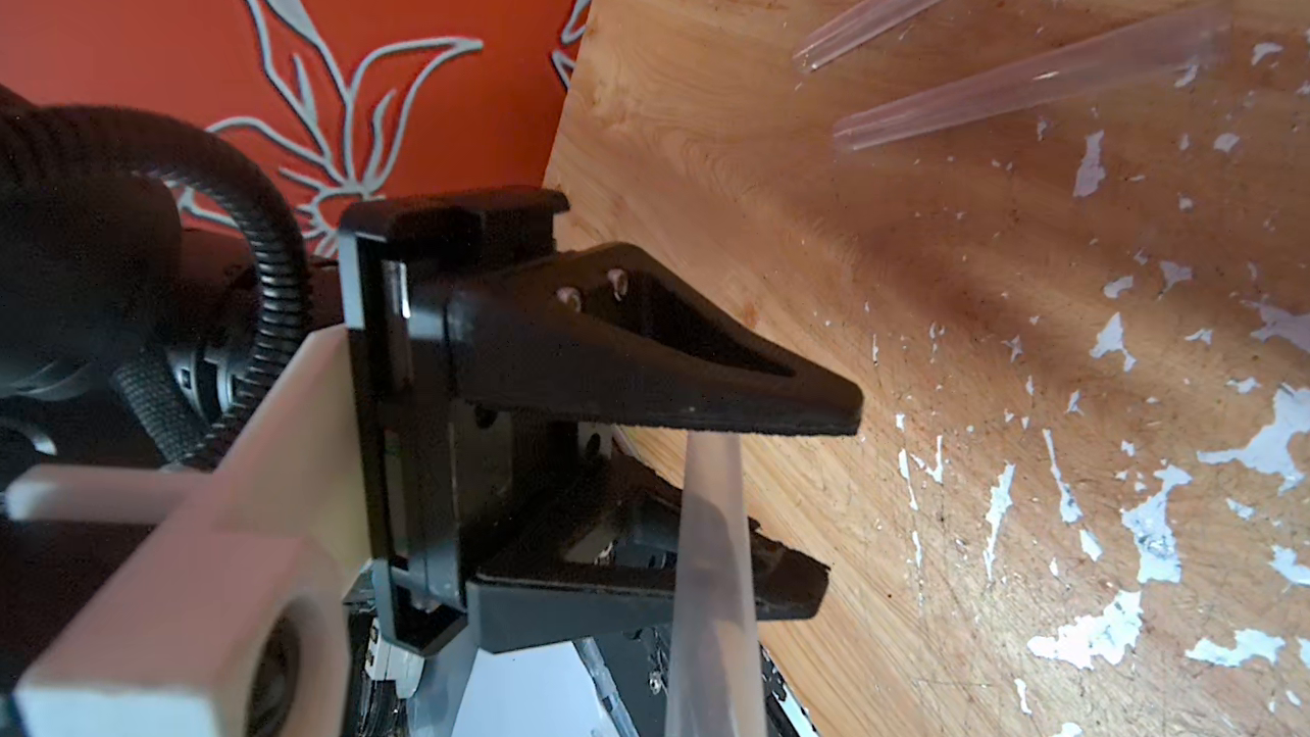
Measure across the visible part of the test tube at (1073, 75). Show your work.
Real size ≈ 14.4 cm
Opposite edges: (846, 150), (1229, 25)
Apparent size = √((1229 - 846)² + (150 - 25)²) = 403 px
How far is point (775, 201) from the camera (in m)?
0.352
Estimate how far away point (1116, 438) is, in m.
0.209
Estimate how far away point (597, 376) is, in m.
0.138
